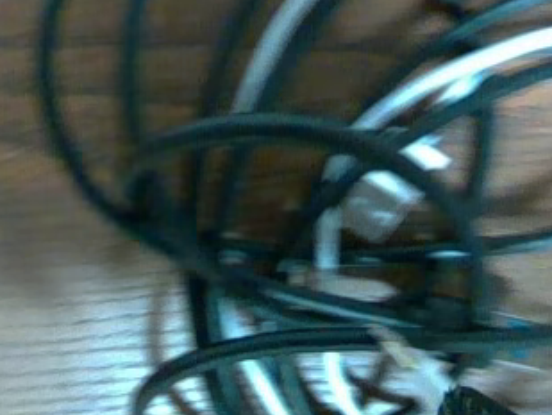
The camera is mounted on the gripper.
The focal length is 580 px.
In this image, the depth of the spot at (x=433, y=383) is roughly 14.4cm.
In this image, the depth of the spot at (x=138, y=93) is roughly 13.7cm.
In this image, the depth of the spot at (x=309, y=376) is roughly 14.9cm.
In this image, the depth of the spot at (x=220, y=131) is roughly 12.0cm.
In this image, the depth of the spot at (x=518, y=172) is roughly 14.8cm.
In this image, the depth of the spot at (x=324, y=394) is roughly 15.0cm.
